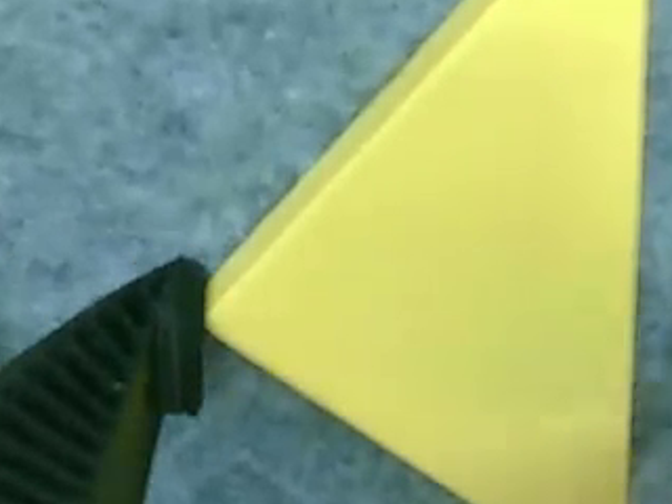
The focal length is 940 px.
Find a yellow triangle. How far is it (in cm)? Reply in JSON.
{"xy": [435, 286], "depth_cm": 10.5}
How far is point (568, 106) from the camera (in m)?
0.095
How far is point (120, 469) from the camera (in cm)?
9.3
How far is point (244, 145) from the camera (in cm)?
10.7
